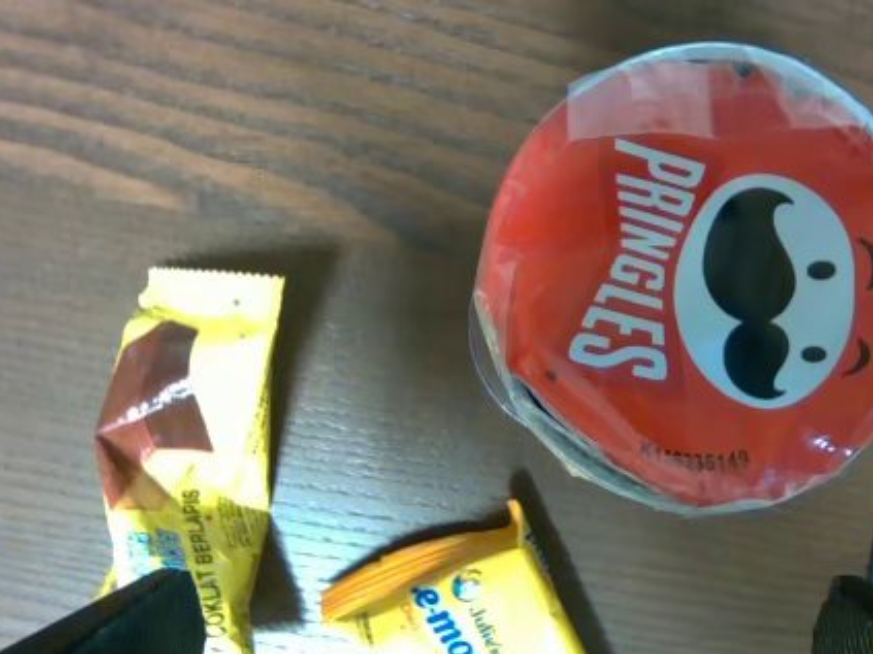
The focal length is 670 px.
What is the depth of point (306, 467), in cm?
19.2
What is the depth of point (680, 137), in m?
0.100
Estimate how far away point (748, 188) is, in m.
0.102
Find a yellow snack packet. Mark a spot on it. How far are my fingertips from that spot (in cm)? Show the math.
Where the fingertips would meet: pixel (499, 609), depth ≈ 9.5 cm
Yellow snack packet: pixel (184, 413), depth ≈ 16.4 cm
Forward = object depth − fingertip depth = 16.4 − 9.5 = 6.9 cm
Right of the fingertips ≈ -7.8 cm
Down from the fingertips ≈ -2.4 cm
Straight-line distance = √(forward² + right² + down²) = √(6.9² + (-7.8)² + (-2.4)²) = 10.7 cm
